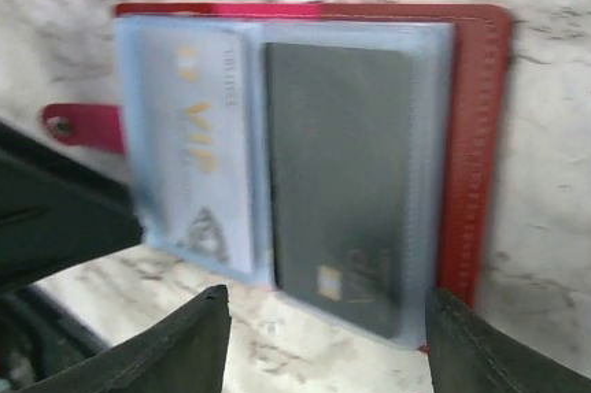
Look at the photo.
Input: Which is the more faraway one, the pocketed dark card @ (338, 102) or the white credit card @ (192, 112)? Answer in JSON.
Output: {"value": "white credit card"}
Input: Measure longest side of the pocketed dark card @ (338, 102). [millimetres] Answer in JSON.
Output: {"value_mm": 84}
